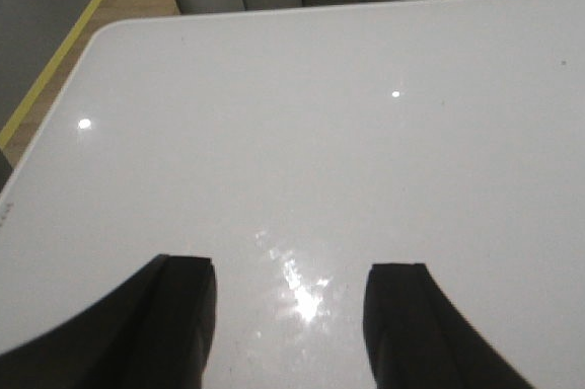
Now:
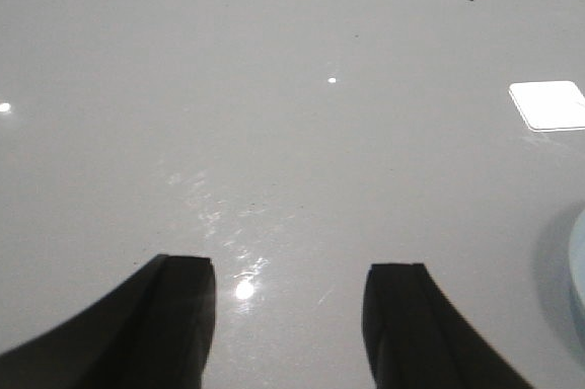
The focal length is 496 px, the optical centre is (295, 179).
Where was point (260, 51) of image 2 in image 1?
[347, 118]
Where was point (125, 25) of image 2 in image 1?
[218, 91]
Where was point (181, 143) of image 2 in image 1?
[275, 219]
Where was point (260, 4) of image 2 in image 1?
[346, 67]
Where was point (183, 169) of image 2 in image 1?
[277, 248]
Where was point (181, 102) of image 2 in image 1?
[274, 175]
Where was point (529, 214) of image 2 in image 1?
out of view
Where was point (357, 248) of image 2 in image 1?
hidden
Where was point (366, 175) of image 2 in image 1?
[462, 263]
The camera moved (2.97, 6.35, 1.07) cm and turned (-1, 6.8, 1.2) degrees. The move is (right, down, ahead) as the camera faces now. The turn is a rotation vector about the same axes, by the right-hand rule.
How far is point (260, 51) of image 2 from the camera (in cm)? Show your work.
In image 1: (347, 118)
Lens distortion: small
Corrected for the turn = (347, 118) rotated by (1, -6.8, -1.2) degrees = (287, 109)
Parallax in y = 109 − 51 = 58 px
Pixels from centre = 109 − 179 = -70 px
Depth = (focal length × move down − pixels from centre × move ahead) ÷ parallax = (496 × 6.35 − (-70) × 1.07) ÷ 58 = (3149.6 − (-74.9)) ÷ 58 = 3224.5 ÷ 58 = 55.6 cm
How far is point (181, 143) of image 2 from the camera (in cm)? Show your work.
In image 1: (275, 219)
Lens distortion: small
Corrected for the turn = (275, 219) rotated by (1, -6.8, -1.2) degrees = (216, 212)
Parallax in y = 212 − 143 = 69 px
Pixels from centre = 212 − 179 = 33 px
Depth = (focal length × move down − pixels from centre × move ahead) ÷ parallax = (496 × 6.35 − 33 × 1.07) ÷ 69 = (3149.6 − 35.31) ÷ 69 = 3114.29 ÷ 69 = 45.1 cm
